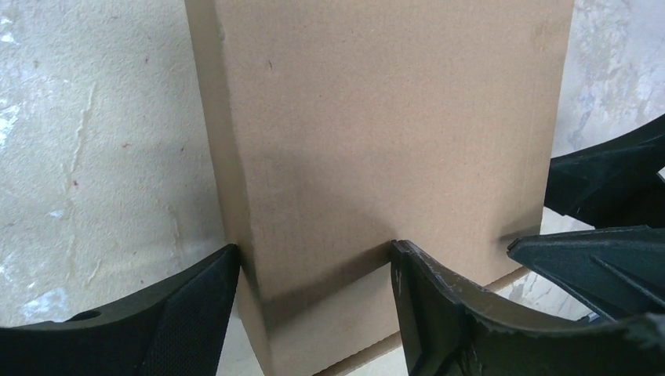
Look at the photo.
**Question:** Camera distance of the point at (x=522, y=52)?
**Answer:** 158 mm.

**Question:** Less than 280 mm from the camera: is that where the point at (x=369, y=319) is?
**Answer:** Yep.

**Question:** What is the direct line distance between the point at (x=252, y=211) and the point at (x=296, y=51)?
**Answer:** 54 mm.

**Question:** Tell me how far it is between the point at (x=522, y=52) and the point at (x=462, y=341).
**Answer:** 141 mm.

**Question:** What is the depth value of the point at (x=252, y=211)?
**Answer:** 113 mm.

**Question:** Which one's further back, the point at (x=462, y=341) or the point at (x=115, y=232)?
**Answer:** The point at (x=115, y=232).

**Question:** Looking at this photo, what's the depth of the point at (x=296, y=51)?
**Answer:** 106 mm.

